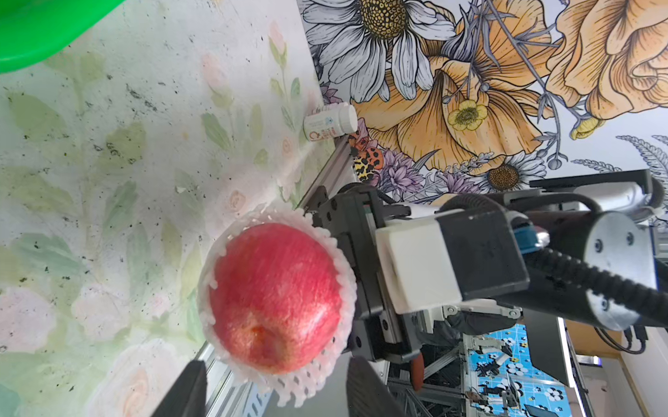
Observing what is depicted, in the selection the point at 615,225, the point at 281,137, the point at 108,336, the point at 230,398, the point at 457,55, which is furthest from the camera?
the point at 457,55

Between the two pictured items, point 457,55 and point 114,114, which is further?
point 457,55

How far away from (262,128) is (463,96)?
424mm

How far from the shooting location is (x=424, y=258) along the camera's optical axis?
0.133 m

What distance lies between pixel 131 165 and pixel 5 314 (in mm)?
122

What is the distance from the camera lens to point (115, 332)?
0.214 m

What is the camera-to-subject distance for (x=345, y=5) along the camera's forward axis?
24.41 inches

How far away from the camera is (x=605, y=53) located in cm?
57.8

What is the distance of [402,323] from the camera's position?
203 mm

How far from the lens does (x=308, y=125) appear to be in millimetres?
537

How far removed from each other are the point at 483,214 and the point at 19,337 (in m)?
0.249

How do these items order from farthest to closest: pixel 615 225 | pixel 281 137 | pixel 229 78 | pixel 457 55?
pixel 457 55 → pixel 281 137 → pixel 229 78 → pixel 615 225

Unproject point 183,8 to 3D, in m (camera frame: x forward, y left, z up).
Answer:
(0.300, 0.155, 0.192)

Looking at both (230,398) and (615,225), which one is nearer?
(615,225)

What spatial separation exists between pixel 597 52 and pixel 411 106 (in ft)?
0.922

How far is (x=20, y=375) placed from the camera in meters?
0.160

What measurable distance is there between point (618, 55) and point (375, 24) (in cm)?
38.0

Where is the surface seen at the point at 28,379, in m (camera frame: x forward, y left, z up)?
(0.163, 0.179, -0.094)

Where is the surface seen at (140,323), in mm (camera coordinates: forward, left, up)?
(234, 153, -85)

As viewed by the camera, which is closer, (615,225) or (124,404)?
(615,225)

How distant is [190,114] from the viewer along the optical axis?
11.78 inches

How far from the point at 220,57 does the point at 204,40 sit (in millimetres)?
25

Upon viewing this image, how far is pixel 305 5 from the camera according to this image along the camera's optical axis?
0.633 meters
